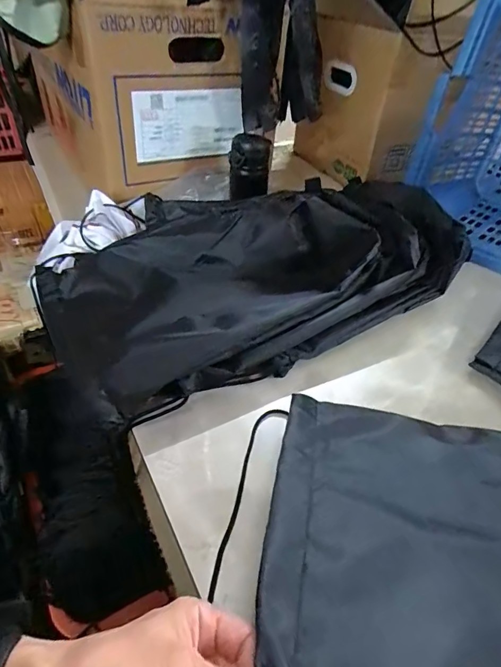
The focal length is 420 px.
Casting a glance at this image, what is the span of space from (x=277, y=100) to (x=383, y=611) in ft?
2.221

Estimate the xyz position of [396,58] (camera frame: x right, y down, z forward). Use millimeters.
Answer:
(255, -482, 729)

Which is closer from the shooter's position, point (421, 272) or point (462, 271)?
point (421, 272)

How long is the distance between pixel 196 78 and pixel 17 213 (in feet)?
2.411

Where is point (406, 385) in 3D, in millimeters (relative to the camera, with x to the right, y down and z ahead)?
(180, 60, 480)

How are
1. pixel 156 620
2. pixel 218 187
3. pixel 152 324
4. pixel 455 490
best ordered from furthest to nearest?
1. pixel 218 187
2. pixel 152 324
3. pixel 455 490
4. pixel 156 620

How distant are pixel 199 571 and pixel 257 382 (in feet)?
0.656

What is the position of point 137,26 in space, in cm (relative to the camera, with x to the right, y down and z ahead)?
(-15.1, -41.1, 55.8)

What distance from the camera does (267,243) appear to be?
61.3cm

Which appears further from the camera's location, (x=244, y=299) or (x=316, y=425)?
(x=244, y=299)

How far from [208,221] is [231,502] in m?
0.405

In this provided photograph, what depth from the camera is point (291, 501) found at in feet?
0.952

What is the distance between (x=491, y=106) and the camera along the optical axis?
78.1 cm

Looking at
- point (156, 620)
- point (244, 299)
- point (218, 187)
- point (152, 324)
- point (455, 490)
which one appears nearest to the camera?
point (156, 620)

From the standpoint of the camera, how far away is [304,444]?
338mm

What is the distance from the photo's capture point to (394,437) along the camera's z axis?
362 millimetres

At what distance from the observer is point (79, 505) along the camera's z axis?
0.722 m

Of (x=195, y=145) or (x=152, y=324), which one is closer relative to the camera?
(x=152, y=324)

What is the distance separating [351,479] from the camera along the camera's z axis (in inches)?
12.25

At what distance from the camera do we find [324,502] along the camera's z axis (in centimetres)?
29.2

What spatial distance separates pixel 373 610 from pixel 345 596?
0.017 metres

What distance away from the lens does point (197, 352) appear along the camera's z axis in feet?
1.412

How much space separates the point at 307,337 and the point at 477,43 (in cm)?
52.6
